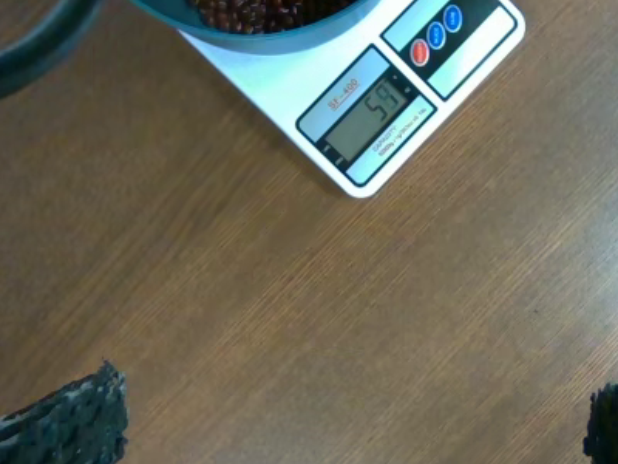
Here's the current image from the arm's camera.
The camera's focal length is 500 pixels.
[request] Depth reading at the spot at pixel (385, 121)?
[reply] The depth is 11.7 inches.
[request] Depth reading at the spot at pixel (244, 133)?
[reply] The depth is 12.8 inches.
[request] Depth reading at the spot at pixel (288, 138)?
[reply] The depth is 12.7 inches.
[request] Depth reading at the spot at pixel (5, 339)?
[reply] The depth is 13.3 inches.
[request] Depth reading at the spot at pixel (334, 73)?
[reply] The depth is 11.7 inches.
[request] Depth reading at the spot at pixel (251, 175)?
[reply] The depth is 12.7 inches.
